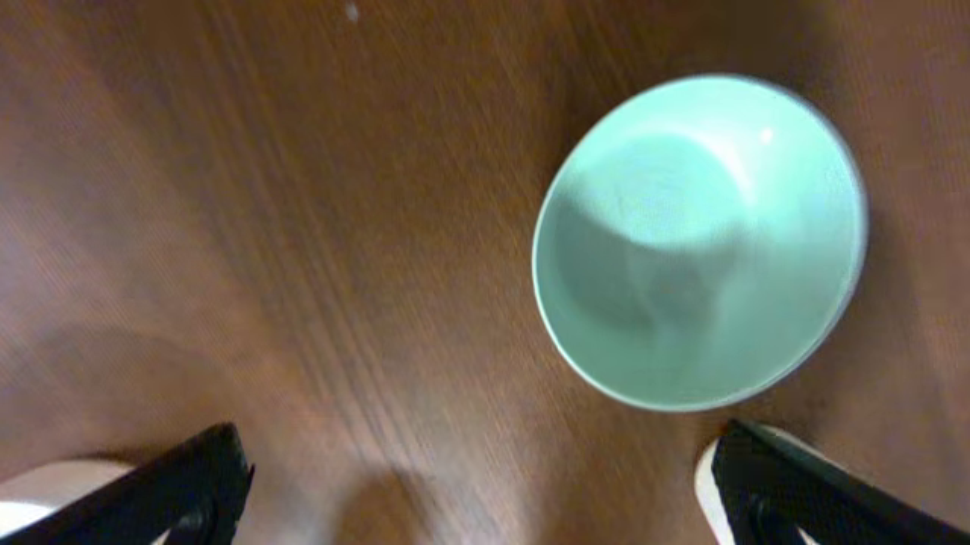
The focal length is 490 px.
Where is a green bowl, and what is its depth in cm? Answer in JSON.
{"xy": [697, 241], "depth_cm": 21.9}
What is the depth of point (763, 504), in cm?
8.1
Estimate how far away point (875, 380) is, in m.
0.25
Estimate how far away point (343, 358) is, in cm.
22.6
